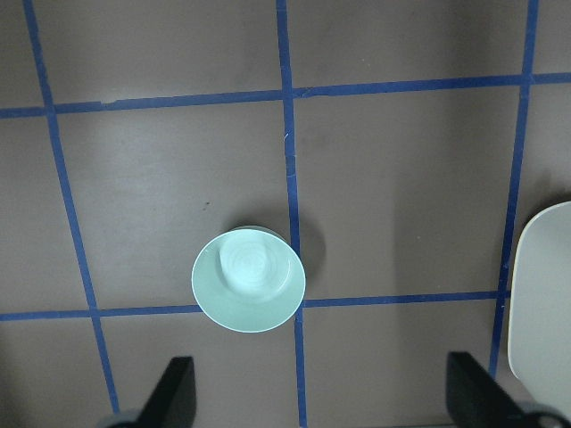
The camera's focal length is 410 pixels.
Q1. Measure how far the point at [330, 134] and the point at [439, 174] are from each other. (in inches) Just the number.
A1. 4.9

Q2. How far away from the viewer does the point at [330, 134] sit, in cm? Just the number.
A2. 43.0

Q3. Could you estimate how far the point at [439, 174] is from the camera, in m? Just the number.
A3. 0.441

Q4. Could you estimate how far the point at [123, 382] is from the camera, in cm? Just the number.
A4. 53.3

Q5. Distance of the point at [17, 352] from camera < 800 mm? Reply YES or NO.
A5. YES.

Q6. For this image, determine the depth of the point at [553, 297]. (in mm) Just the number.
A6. 476

